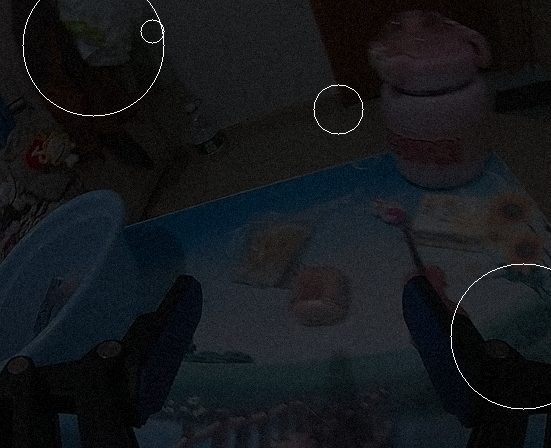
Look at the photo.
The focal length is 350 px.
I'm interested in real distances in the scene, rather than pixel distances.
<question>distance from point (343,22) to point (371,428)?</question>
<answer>Straight line: 1544 millimetres.</answer>
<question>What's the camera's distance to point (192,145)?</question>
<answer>1805 millimetres, roughly.</answer>
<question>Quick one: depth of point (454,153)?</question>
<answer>The depth is 262 millimetres.</answer>
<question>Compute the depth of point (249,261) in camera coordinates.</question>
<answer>329 millimetres from the camera.</answer>
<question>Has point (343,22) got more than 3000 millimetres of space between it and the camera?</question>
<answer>no</answer>
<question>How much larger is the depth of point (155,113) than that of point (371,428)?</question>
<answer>Point (155,113) is farther by 1508 millimetres.</answer>
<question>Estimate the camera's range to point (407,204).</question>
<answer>Somewhere near 308 millimetres.</answer>
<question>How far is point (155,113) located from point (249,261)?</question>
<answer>Best guess: 1616 millimetres.</answer>
